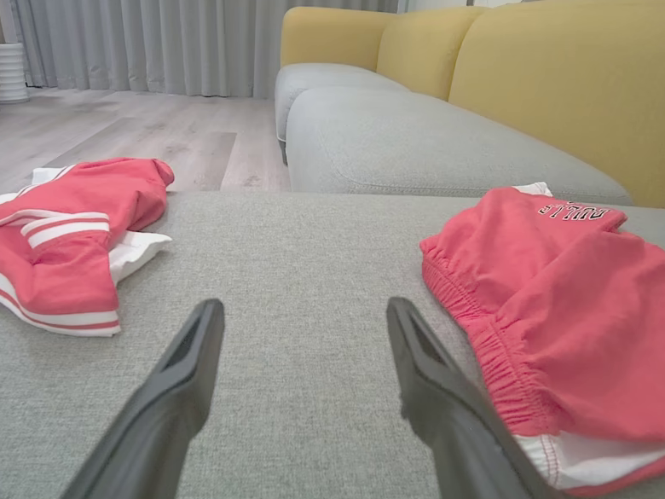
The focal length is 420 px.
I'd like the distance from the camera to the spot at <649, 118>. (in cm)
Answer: About 81.3 centimetres.
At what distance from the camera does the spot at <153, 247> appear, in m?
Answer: Approximately 0.300 metres.
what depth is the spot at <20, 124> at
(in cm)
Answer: Close to 221.1 centimetres.
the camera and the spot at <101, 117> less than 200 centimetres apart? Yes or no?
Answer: no
